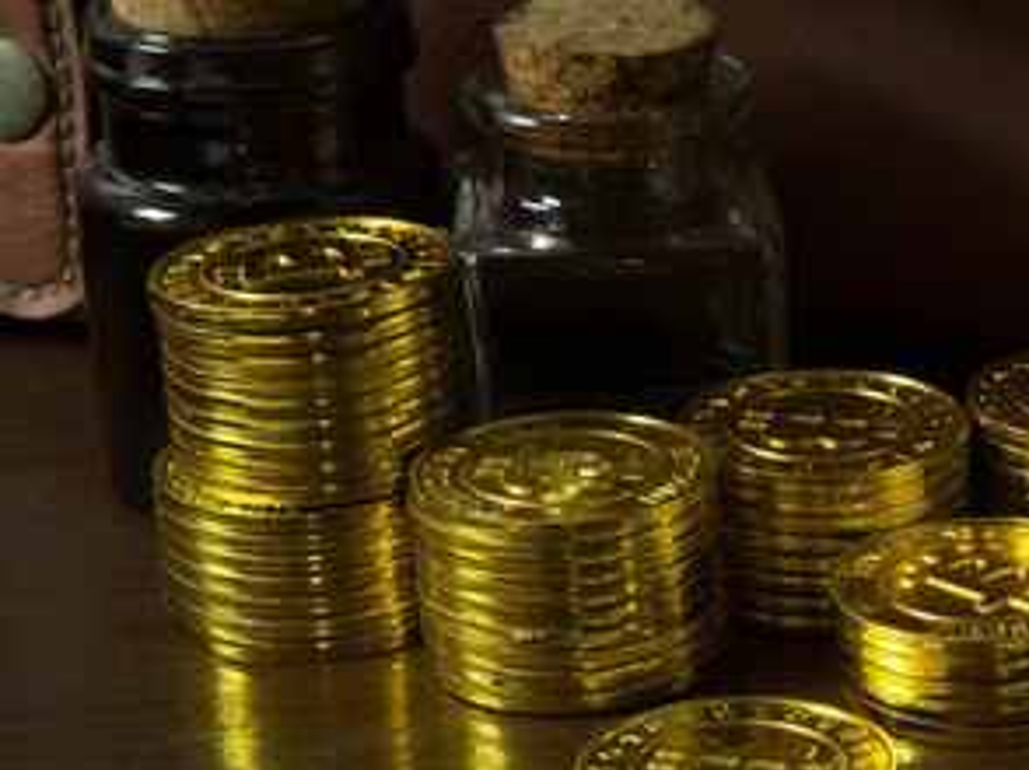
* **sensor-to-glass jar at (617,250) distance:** 30 inches
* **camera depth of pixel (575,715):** 29 inches
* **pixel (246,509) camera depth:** 29 inches
